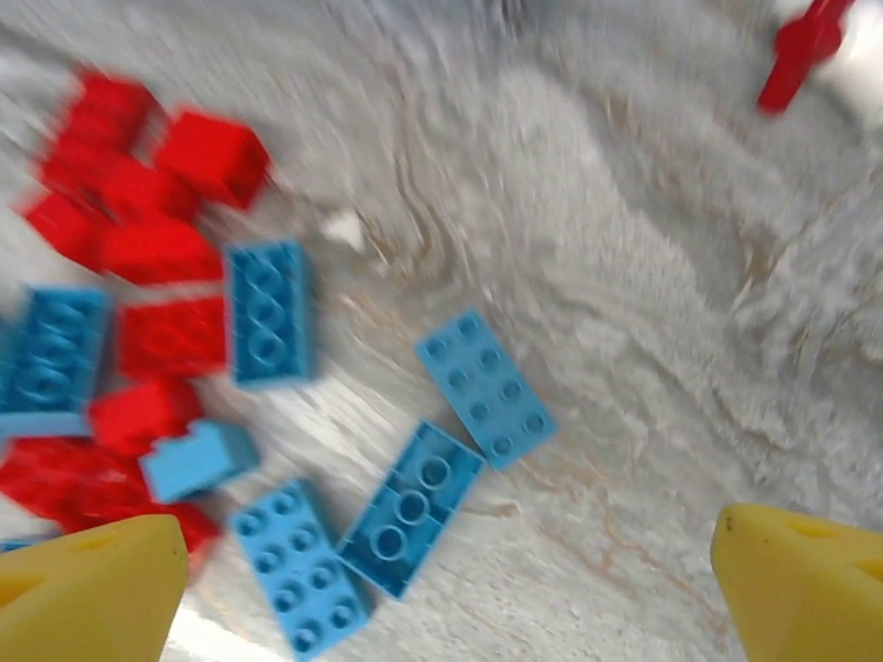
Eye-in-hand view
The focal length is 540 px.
1. Would pulling the glossy light-blue four-stud lego at pixel [393, 537] toward the light blue brick at pixel [188, 465] mean dragging it to the right in the image?
no
2. With pixel x growing to the right, is the x of the glossy light-blue four-stud lego at pixel [393, 537] minus the x of the light blue brick at pixel [188, 465] negative or positive?
positive
